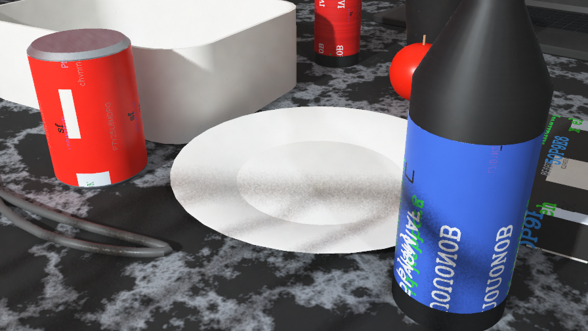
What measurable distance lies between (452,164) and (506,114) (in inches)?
1.31

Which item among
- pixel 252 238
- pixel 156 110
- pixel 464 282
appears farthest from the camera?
pixel 156 110

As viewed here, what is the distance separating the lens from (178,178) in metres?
0.42

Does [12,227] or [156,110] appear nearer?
[12,227]

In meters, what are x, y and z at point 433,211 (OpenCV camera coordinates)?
(0.069, 0.022, 0.277)

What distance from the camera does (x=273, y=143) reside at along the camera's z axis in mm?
501

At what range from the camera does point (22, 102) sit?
1.961ft

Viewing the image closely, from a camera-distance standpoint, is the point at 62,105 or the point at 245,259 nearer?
the point at 245,259

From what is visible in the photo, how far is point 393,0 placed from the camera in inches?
41.01

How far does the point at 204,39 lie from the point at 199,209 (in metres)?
0.39

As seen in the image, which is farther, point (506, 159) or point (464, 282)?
point (464, 282)

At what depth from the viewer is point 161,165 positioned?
0.48 m

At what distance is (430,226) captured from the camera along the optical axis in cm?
28.1

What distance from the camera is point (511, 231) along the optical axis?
279mm

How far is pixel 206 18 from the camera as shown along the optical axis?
2.313 ft

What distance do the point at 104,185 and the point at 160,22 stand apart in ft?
1.22

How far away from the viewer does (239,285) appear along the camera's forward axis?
341 mm

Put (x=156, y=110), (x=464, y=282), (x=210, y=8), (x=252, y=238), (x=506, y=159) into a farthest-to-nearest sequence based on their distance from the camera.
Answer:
(x=210, y=8) > (x=156, y=110) > (x=252, y=238) > (x=464, y=282) > (x=506, y=159)

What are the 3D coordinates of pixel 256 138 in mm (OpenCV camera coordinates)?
(-34, -24, 502)

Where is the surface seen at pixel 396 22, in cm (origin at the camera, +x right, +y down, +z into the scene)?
(15.9, -22.3, 87.5)

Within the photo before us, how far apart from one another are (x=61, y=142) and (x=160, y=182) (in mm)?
80

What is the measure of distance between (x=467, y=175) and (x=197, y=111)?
30.1 centimetres

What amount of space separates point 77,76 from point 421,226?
0.853 ft
